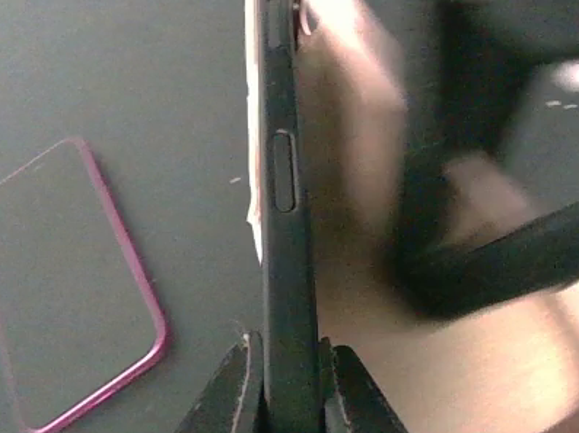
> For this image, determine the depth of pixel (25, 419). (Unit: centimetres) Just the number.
23.7
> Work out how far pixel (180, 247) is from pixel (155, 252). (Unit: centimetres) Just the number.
1.3
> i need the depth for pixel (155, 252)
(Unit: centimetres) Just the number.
26.7
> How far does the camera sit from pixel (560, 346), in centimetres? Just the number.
9.3
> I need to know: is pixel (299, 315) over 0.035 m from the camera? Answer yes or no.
Yes.
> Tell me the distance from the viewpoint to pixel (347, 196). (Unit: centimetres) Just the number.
11.6
